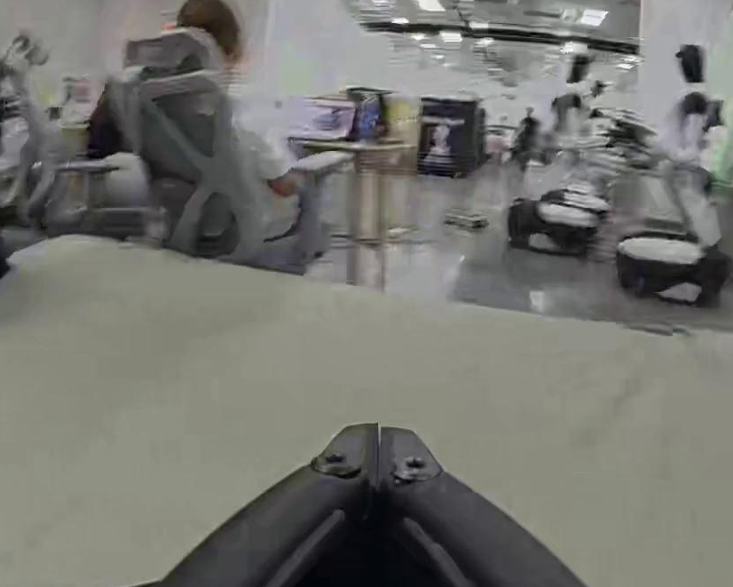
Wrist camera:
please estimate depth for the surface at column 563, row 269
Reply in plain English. The distance between the lens and the surface at column 563, row 269 is 10.6 feet.
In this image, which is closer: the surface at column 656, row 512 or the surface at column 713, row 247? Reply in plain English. The surface at column 656, row 512 and the surface at column 713, row 247 differ in depth, and the closer of them is the surface at column 656, row 512.
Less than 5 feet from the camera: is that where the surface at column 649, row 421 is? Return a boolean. true
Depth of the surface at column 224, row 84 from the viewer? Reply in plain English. The depth at the surface at column 224, row 84 is 3.4 feet.
